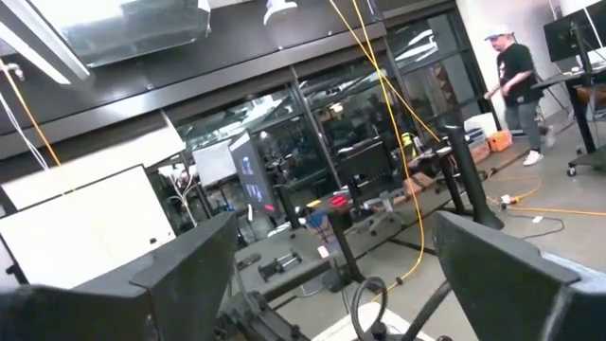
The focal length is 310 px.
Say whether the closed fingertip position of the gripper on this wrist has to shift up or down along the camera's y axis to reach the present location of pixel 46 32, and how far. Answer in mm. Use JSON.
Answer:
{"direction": "up", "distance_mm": 734}

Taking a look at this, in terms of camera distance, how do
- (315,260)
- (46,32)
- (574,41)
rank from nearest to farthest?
(315,260), (46,32), (574,41)

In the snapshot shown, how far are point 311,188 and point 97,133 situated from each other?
2.407m

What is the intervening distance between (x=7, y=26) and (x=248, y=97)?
2.398 metres

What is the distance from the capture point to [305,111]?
3.822 m

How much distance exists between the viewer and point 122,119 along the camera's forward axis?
10.511ft

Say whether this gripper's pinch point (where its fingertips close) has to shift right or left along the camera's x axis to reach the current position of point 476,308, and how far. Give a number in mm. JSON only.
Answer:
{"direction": "right", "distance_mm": 35}

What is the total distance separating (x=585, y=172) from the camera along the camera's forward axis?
10.260ft

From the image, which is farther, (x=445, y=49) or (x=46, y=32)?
(x=445, y=49)

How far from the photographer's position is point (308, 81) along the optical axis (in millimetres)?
3846

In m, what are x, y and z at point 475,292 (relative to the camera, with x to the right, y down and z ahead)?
(0.046, 0.033, 0.083)

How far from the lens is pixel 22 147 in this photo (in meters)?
2.920

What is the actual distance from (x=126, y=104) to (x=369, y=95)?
2.872 meters

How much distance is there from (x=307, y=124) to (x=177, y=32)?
1723 millimetres

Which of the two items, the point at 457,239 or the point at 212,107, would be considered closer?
the point at 457,239

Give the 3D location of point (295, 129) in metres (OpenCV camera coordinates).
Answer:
(-0.165, -0.533, 3.864)

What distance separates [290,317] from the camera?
2.720 metres

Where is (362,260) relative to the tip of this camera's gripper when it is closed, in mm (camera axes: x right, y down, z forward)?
(546, 915, 3111)

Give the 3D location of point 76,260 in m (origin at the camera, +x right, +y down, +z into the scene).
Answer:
(-2.113, 0.799, 2.760)

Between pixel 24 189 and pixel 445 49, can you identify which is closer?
pixel 24 189

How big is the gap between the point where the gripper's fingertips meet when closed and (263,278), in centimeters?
108.7

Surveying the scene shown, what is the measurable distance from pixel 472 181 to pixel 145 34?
3189 mm

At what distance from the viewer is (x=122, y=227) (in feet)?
9.551

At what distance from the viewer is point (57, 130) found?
300.5cm

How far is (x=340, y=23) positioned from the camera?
392.6 centimetres

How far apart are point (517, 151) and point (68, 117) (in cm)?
568.9

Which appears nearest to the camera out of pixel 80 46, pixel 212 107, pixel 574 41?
pixel 80 46
